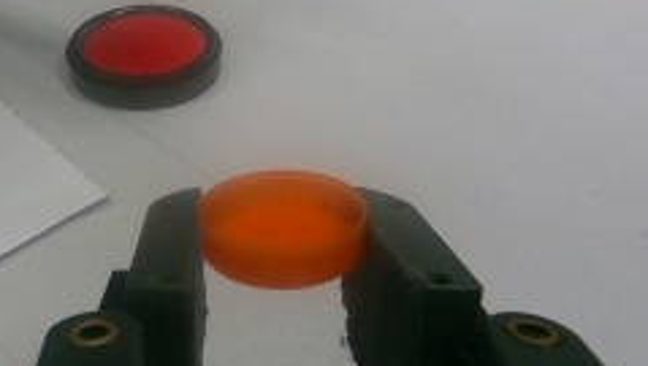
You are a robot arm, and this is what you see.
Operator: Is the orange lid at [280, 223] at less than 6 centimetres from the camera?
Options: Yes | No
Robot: No
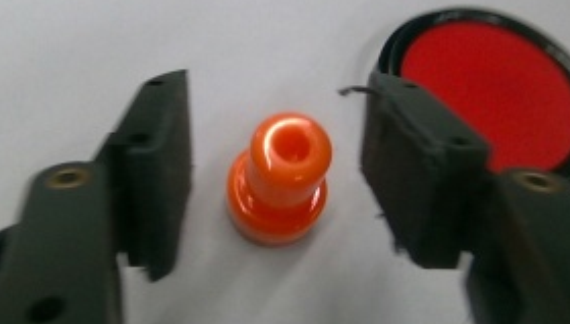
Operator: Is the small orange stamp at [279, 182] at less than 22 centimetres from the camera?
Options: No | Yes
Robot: Yes
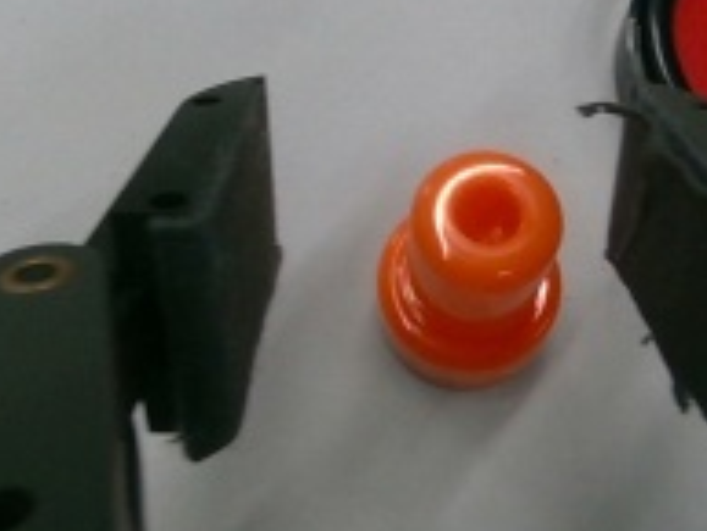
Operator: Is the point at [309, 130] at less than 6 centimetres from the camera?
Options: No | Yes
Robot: No
